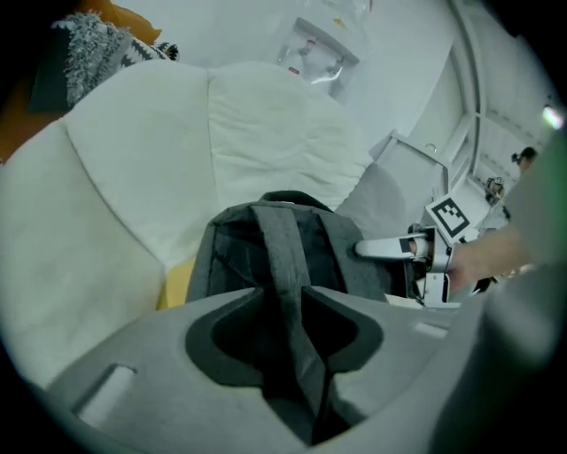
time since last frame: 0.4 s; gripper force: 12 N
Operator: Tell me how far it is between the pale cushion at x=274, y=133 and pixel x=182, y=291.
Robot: roughly 30 centimetres
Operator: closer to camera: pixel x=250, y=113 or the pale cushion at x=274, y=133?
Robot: pixel x=250, y=113
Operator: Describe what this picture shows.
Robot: A wrist-type camera view shows a gripper holding the strap of a dark grey backpack on a cream padded seat, with a person's arm and another device carrying a black-and-white marker at the right.
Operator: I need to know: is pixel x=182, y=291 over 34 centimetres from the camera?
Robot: nope
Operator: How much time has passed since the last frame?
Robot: 0.4 s
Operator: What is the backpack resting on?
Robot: a cream padded chair
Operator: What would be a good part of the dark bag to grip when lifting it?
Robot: its strap or top handle
